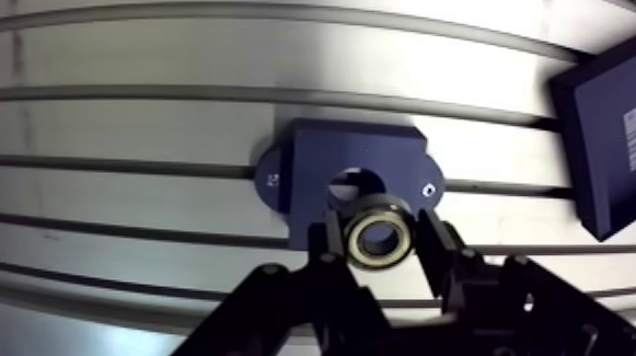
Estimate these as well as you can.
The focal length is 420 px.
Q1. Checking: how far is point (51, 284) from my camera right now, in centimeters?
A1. Approx. 29.2 centimeters.

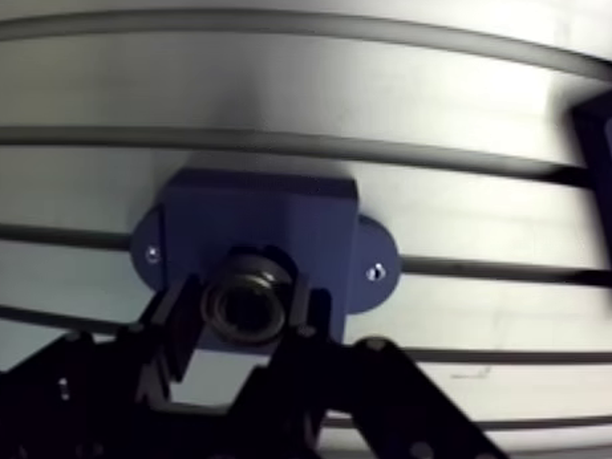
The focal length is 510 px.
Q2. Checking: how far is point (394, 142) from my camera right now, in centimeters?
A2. Approx. 21.0 centimeters.

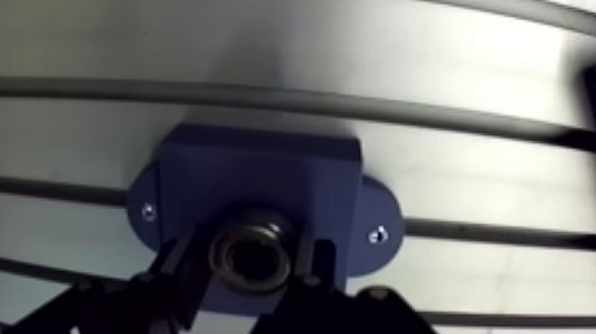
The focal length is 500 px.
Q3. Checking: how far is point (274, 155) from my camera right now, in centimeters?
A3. Approx. 17.6 centimeters.

